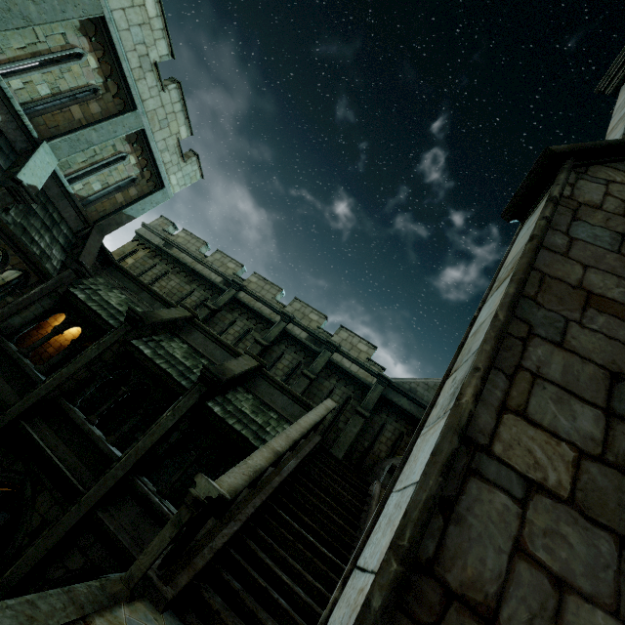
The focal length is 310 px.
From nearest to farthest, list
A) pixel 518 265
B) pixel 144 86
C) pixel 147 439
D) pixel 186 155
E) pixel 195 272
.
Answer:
pixel 518 265
pixel 147 439
pixel 144 86
pixel 186 155
pixel 195 272

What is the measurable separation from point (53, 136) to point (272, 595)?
45.2 feet

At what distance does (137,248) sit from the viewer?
751 inches

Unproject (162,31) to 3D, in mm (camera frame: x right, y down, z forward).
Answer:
(-5265, -9862, 10977)

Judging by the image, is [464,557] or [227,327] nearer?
[464,557]

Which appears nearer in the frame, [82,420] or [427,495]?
[427,495]

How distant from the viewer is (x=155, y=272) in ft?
59.2

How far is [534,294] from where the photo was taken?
239cm

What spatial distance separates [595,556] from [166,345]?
38.1ft

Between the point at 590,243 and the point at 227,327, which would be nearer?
the point at 590,243

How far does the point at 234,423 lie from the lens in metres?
9.16

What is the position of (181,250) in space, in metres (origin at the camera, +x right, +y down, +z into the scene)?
(-7.89, -3.72, 18.77)

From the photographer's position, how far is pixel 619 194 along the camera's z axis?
3289mm

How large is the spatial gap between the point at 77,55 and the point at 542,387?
47.6ft

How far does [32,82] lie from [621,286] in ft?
46.3

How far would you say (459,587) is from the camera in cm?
136

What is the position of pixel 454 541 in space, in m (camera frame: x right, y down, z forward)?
(0.66, 1.06, 1.45)

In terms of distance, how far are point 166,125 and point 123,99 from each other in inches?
70.3

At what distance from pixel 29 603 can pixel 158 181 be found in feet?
48.6

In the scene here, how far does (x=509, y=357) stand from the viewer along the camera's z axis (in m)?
2.06

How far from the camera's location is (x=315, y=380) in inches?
582

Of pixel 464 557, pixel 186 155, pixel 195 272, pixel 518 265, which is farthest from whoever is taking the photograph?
pixel 195 272

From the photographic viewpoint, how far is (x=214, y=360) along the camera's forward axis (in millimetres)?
11422
